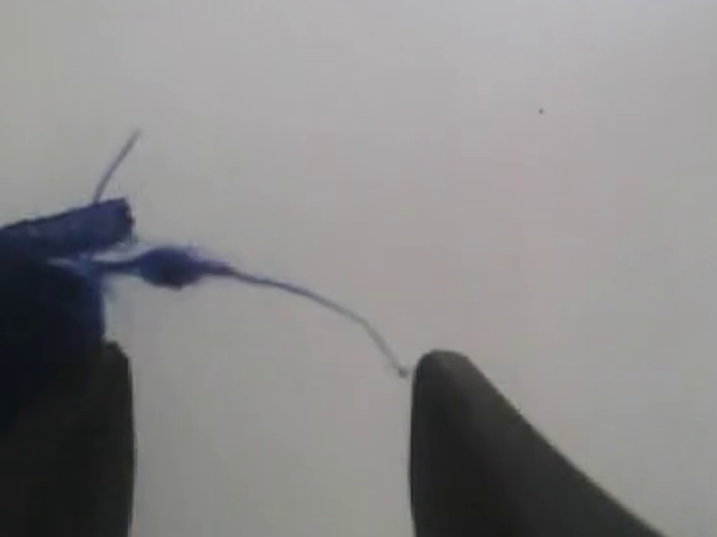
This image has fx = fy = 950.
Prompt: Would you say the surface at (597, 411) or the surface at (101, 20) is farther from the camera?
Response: The surface at (597, 411)

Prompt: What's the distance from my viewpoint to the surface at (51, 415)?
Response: 9.5 cm

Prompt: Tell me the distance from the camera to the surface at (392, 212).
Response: 19.4 cm

